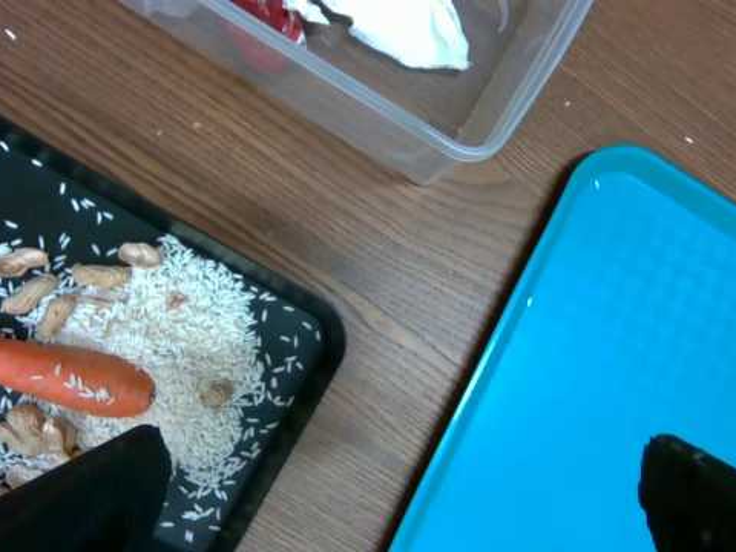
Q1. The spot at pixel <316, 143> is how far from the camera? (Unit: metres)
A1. approximately 0.31 metres

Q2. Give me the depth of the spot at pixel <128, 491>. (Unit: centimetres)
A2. approximately 9 centimetres

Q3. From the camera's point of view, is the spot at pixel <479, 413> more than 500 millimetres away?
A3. nope

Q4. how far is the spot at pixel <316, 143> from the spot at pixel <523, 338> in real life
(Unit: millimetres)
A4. approximately 182 millimetres

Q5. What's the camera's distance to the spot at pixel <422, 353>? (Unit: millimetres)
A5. approximately 312 millimetres

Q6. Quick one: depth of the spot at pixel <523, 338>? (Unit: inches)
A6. approximately 13 inches

